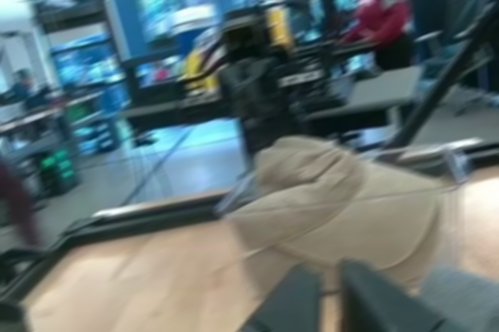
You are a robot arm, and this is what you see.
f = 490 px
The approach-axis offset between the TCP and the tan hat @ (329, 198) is 345 millimeters.
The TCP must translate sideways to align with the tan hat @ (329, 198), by 38 millimeters right.
